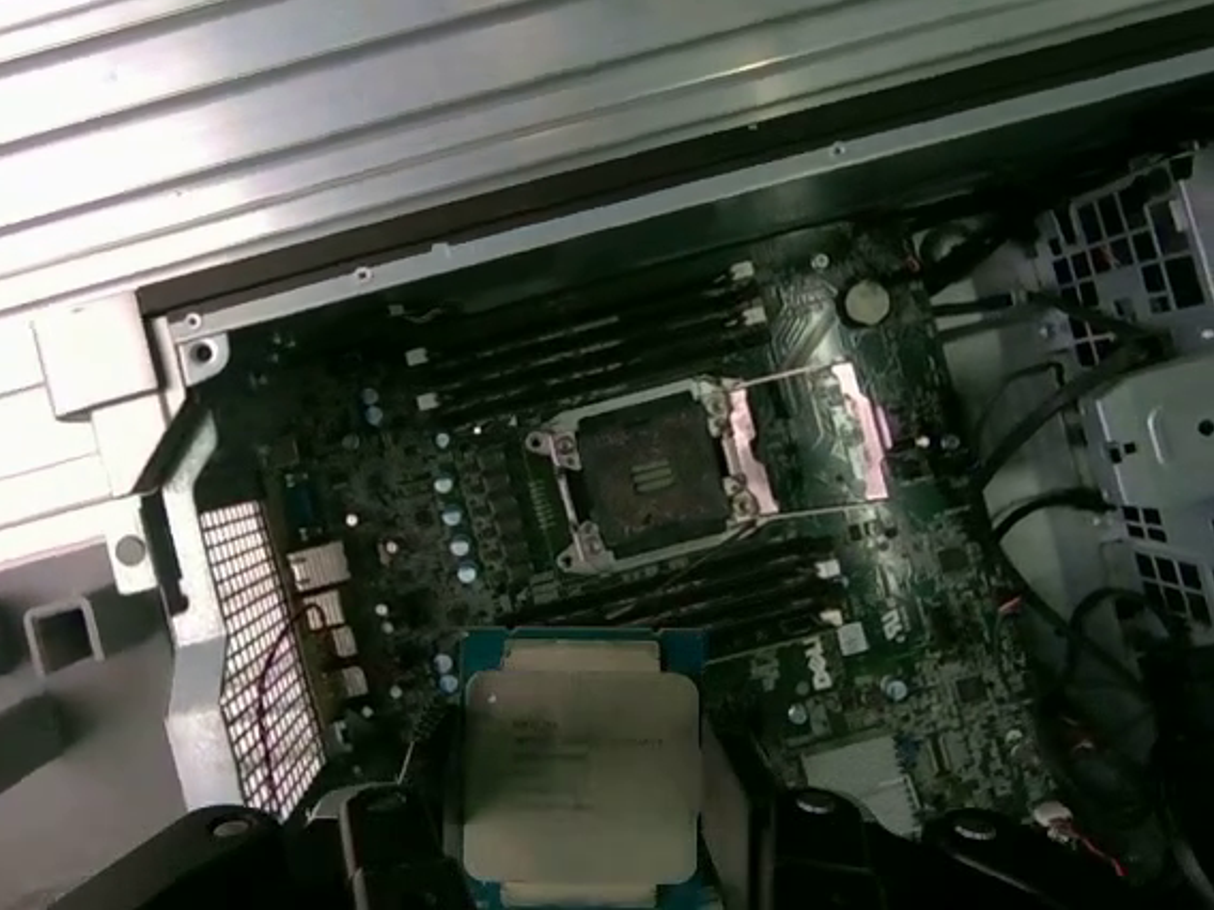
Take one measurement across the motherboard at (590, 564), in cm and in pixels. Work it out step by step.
Physical size ≈ 30.3 cm
Edge pixels: (303, 602), (981, 514)
Size in the image = √((981 − 303)² + (602 − 514)²) = 684 px
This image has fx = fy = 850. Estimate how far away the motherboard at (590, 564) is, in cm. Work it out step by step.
Depth = focal length × physical size ÷ size in the image = 850 × 30.3 ÷ 684 = 37.7 cm
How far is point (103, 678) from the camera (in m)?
0.400
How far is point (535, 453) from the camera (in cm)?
38.6
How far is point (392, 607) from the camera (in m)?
0.382
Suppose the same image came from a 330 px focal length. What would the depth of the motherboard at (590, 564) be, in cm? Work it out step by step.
Depth = focal length × physical size ÷ size in the image = 330 × 30.3 ÷ 684 = 14.6 cm
